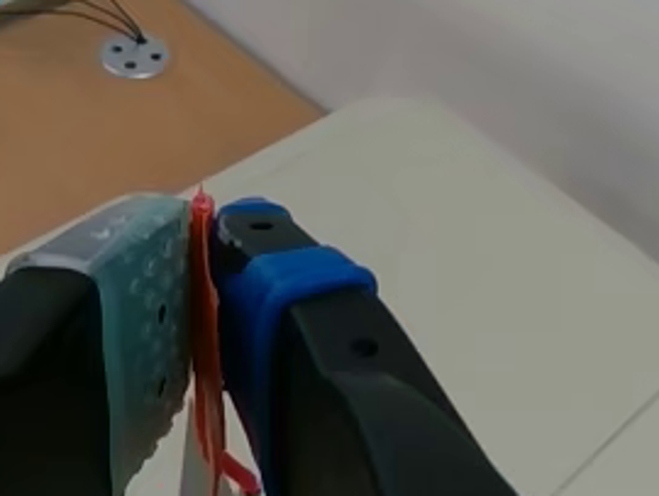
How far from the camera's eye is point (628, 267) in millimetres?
586

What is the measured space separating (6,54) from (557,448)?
0.716 metres

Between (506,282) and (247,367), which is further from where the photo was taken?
(506,282)

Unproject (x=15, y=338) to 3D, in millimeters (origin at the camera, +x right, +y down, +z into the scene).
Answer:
(-29, 8, 88)

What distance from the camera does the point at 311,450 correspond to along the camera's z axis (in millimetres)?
94

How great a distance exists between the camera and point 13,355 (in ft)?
0.281

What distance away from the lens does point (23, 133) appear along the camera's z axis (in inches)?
35.32

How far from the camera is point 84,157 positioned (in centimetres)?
88.6

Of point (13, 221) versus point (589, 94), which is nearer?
point (589, 94)

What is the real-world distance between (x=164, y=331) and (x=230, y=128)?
2.739ft

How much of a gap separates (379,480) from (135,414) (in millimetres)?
48

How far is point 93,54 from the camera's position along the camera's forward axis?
984mm

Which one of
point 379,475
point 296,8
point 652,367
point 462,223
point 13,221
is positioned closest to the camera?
point 379,475

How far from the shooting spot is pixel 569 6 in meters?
0.704

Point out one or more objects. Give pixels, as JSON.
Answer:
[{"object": "thin orange handle", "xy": [211, 365]}]

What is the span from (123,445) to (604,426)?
440mm

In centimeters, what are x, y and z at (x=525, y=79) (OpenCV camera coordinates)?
(15.7, -13.6, 77.0)

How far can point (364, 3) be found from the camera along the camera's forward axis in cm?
85.6
